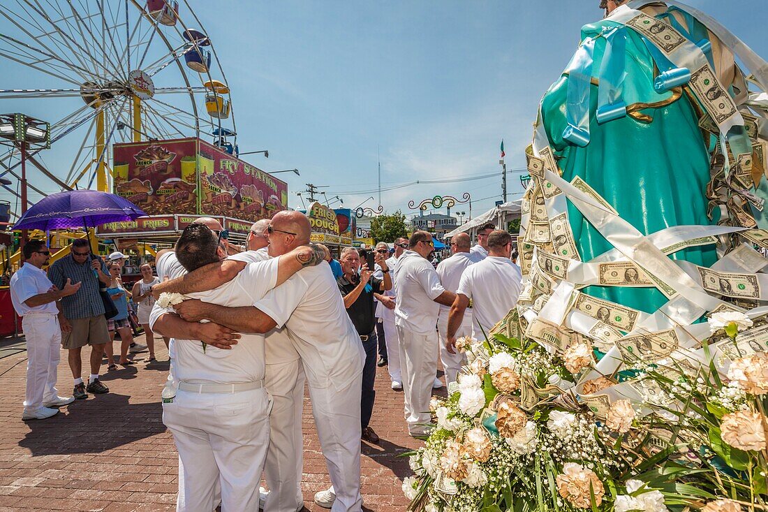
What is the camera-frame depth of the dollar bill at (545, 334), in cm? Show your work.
Edges: (528, 325), (570, 344)
Physical size across the line of sight ≈ 16.9 cm
Apparent size = √((570 − 528)² + (344 − 325)²) = 46 px
Focal length ≈ 410 px
Depth = focal length × physical size / apparent size = 410 × 16.9 / 46 = 150.6 cm
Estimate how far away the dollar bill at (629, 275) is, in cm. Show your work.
Edges: (598, 277), (650, 279)
Physical size across the line of sight ≈ 18.6 cm
Apparent size = √((650 − 598)² + (279 − 277)²) = 52 px
Depth = focal length × physical size / apparent size = 410 × 18.6 / 52 = 146.7 cm
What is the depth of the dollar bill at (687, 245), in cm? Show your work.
Edges: (662, 251), (716, 238)
Physical size across the line of sight ≈ 18.8 cm
Apparent size = √((716 − 662)² + (251 − 238)²) = 56 px
Depth = focal length × physical size / apparent size = 410 × 18.8 / 56 = 137.6 cm
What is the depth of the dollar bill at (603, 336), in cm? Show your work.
Edges: (593, 325), (614, 345)
Physical size across the line of sight ≈ 9.8 cm
Apparent size = √((614 − 593)² + (345 − 325)²) = 29 px
Depth = focal length × physical size / apparent size = 410 × 9.8 / 29 = 138.6 cm
